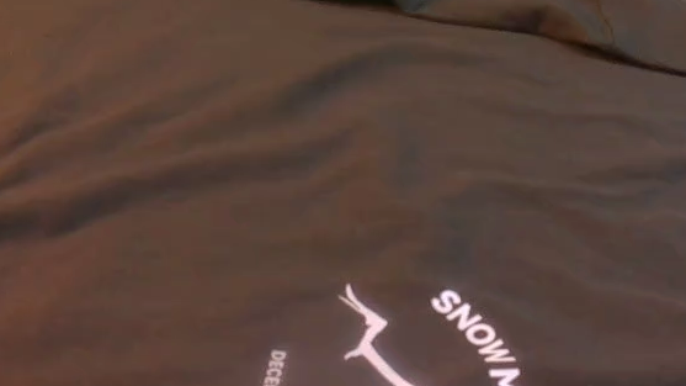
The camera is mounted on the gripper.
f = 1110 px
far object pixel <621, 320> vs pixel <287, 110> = pixel <287, 110>
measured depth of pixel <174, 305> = 35 cm
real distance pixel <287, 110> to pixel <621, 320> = 16 cm
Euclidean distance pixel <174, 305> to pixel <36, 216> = 6 cm
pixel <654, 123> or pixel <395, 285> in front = pixel <395, 285>
